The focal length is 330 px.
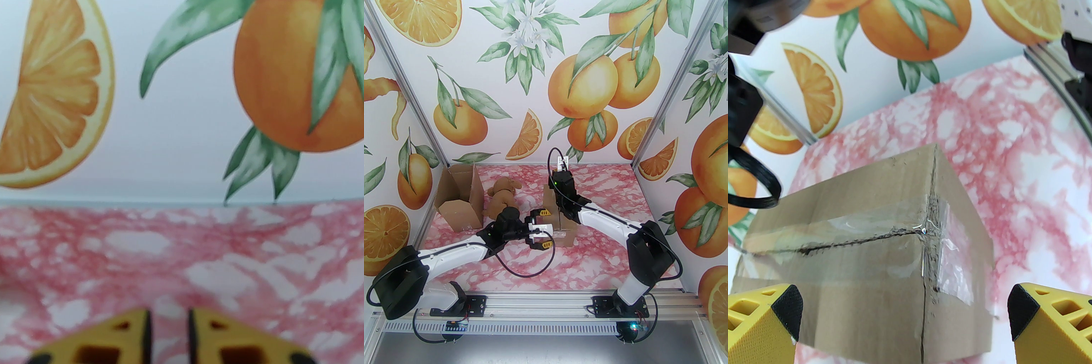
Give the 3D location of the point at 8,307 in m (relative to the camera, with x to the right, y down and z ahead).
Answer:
(-0.211, 0.158, 0.337)

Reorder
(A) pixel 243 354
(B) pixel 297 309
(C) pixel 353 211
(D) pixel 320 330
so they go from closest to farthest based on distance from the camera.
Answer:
(A) pixel 243 354 → (D) pixel 320 330 → (B) pixel 297 309 → (C) pixel 353 211

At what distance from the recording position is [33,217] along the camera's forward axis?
451 millimetres

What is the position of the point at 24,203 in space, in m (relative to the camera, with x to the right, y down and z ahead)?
(-0.254, 0.037, 0.487)

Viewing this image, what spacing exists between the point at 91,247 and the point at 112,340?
14.36 inches

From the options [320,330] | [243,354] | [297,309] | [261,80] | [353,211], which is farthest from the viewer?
[353,211]

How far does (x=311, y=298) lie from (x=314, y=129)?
225 mm

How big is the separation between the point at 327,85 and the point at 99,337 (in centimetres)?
40.5

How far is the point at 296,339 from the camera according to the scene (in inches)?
12.56

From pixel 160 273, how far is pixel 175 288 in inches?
1.15

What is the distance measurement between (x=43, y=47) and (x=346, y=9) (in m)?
0.368

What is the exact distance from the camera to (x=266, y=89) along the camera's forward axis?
0.386 m

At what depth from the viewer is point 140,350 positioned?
0.071 metres

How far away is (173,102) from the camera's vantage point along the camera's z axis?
39.7 centimetres

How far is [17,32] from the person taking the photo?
326mm

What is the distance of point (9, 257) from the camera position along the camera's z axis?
39.3cm

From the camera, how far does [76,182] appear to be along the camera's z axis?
477 mm

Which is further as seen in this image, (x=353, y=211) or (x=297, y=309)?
(x=353, y=211)

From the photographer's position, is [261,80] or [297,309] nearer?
[297,309]

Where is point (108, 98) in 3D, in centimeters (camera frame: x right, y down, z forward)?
(-9.1, -10.3, 39.1)

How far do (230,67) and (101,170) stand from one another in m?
0.231

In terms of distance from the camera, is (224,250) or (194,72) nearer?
(194,72)

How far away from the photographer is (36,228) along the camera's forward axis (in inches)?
17.18
